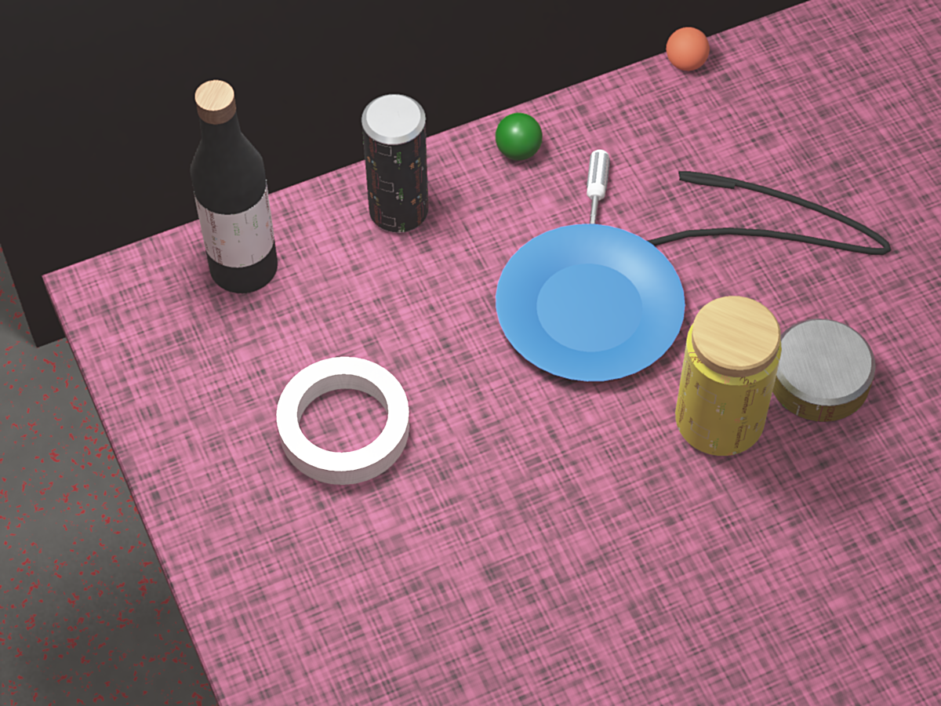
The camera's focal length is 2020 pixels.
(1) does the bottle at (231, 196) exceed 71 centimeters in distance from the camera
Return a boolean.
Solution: true
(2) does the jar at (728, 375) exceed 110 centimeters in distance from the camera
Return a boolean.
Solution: true
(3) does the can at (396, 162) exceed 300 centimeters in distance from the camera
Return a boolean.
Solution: false
